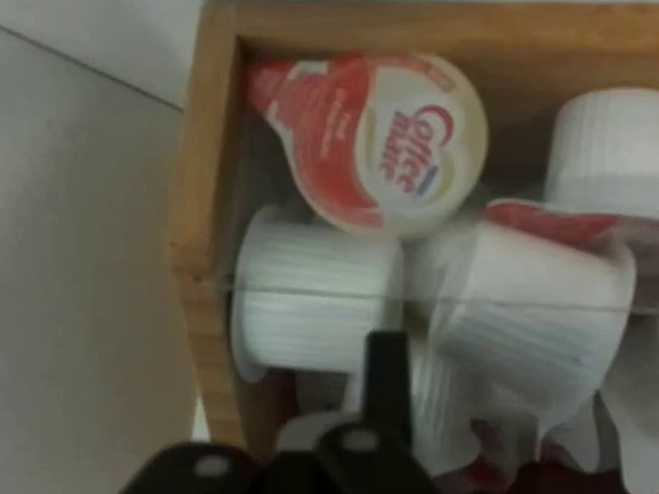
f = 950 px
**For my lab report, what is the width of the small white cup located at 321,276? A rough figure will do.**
3cm.

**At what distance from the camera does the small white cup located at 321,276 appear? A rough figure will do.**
16cm.

